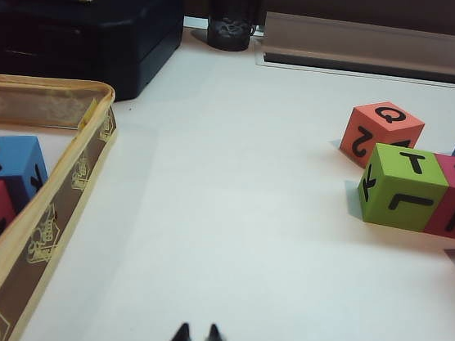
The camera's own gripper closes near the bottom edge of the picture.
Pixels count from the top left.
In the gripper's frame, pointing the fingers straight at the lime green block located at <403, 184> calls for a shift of 5.5in to the right and 2.3in down.
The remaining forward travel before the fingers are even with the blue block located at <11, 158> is 6.3in.
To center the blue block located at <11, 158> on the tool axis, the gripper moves 5.5in to the left and 0.9in down.
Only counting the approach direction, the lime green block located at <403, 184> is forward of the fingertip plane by 7.6in.
